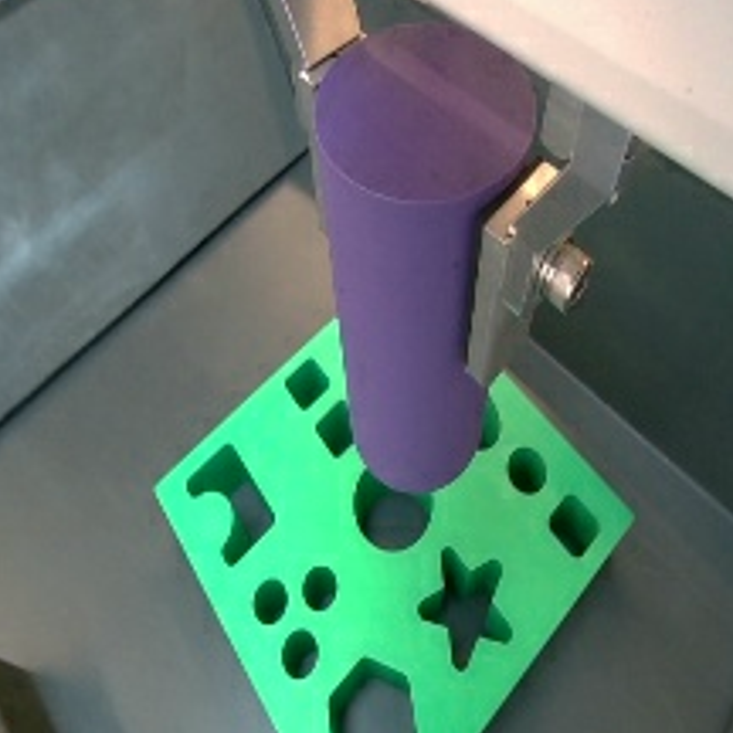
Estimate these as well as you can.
**Question:** is the camera less than 300mm away from point (419, 96)
True or false?
**Answer:** true

**Question:** does point (551, 354) exceed 200mm in distance from the camera
True or false?
**Answer:** true

**Question:** how far away is point (527, 11) from the camera in this shot
In millimeters, please.
**Answer:** approx. 74mm

